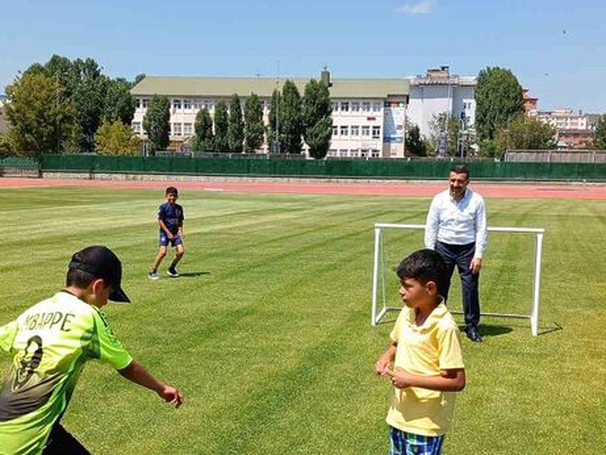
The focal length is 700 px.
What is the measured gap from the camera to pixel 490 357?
9163mm

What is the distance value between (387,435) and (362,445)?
317 mm

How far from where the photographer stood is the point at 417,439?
4.10 meters

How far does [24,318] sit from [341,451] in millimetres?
3309

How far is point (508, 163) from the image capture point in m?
63.6

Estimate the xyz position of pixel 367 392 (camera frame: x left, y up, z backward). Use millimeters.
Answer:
(-705, -1812, -7636)

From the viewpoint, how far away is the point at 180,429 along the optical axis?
21.4 feet

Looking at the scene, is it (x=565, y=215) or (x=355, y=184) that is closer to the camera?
(x=565, y=215)

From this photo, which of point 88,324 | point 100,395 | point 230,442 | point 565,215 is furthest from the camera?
point 565,215

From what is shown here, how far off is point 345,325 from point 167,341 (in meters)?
2.74

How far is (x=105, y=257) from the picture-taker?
377 centimetres

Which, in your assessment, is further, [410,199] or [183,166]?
[183,166]

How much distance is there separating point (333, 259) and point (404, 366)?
13193mm

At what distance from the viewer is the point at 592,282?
14.8 metres

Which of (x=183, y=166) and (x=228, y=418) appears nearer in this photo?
(x=228, y=418)

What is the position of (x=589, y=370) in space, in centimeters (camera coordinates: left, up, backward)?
(-352, -176, -858)

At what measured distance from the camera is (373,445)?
6.24m

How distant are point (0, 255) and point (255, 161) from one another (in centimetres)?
5110

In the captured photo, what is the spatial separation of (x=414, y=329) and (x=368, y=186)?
58.0 metres

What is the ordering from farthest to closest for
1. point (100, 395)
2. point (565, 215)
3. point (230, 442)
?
point (565, 215)
point (100, 395)
point (230, 442)

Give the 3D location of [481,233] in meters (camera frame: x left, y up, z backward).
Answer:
(-2.43, -0.09, -9.58)

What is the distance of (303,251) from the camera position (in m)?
18.6

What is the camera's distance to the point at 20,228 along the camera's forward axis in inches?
918
